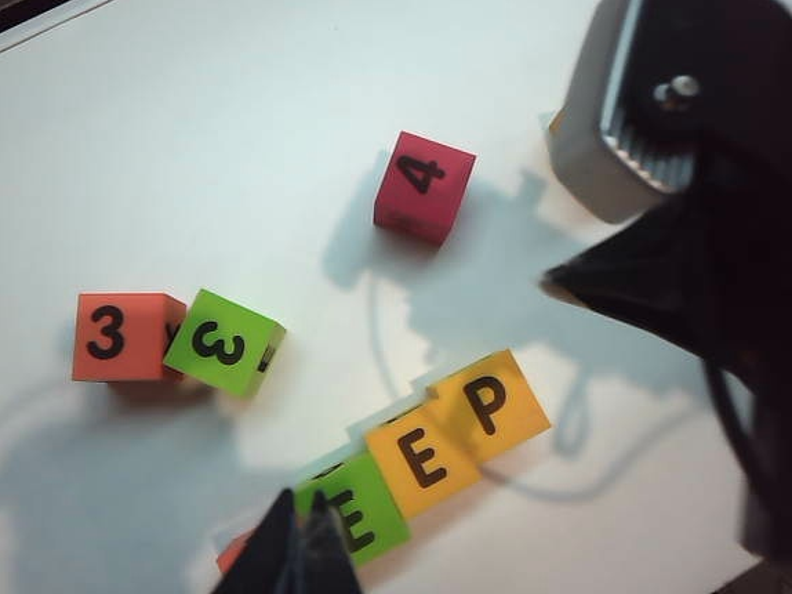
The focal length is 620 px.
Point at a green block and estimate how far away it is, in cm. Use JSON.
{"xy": [226, 344], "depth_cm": 36.7}
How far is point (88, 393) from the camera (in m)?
0.41
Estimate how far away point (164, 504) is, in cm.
39.7
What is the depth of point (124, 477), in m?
0.40
